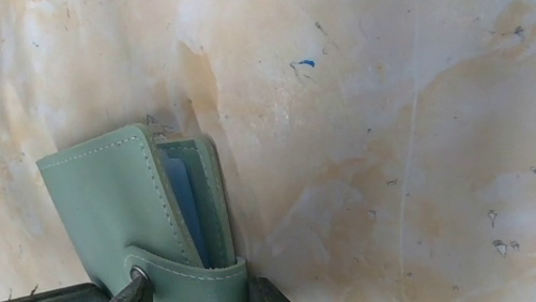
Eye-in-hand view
the card holder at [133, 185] L-R distance from jaws (millimetres)	22 to the left
TCP to the card holder along tool axis (millimetres)	23
